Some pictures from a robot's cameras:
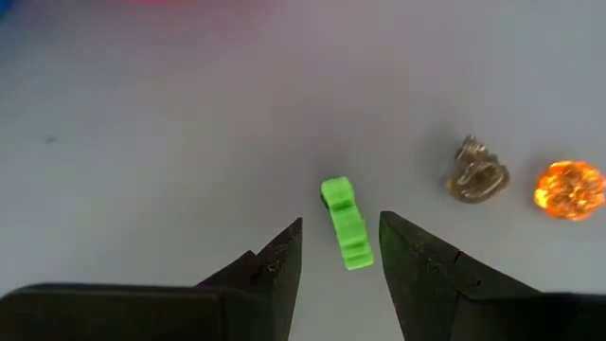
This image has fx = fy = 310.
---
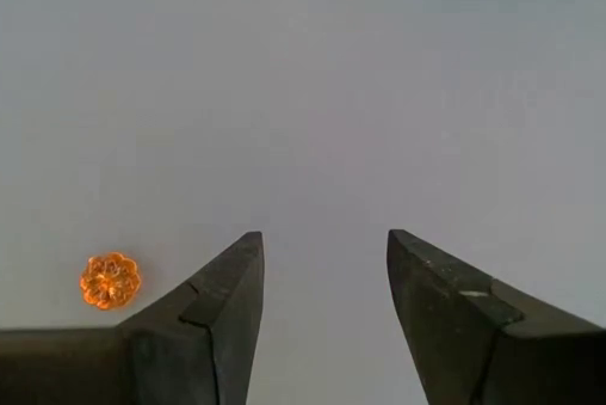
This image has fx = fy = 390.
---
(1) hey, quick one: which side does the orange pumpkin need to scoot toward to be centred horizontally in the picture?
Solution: right
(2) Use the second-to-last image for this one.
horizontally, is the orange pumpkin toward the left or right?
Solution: right
